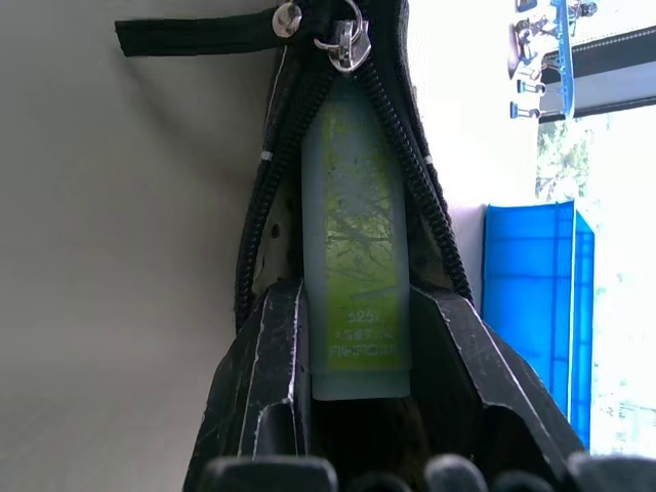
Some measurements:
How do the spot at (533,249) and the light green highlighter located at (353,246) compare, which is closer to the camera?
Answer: The light green highlighter located at (353,246)
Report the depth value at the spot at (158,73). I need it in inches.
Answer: Approximately 5.0 in
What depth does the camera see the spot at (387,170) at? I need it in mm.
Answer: Approximately 91 mm
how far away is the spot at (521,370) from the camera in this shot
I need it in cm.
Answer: Approximately 6.2 cm
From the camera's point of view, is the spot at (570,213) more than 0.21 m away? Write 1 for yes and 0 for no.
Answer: 1
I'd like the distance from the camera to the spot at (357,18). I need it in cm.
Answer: Approximately 8.2 cm
